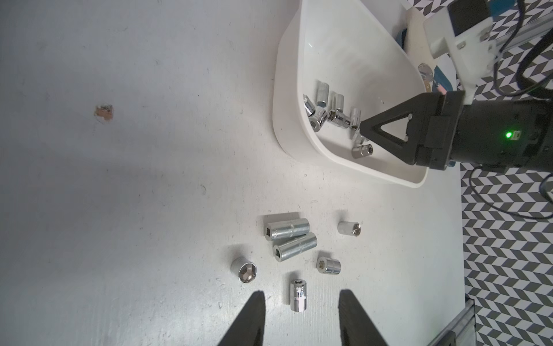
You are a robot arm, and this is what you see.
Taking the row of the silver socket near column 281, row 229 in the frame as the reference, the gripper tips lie below it.
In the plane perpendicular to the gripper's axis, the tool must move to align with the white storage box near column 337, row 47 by 2.4 in right and 4.7 in up.
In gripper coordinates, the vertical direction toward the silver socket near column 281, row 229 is down.
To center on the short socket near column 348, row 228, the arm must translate right.
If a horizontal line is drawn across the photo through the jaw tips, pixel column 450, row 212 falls above it.
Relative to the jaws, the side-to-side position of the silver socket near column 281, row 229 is 0.3 in left.
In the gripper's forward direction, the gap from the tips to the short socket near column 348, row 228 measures 5.4 in.
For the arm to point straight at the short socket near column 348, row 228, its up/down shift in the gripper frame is 3.0 in down.
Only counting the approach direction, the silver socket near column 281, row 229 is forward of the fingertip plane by 3.5 in.
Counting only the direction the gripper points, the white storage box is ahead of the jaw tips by 9.2 in.
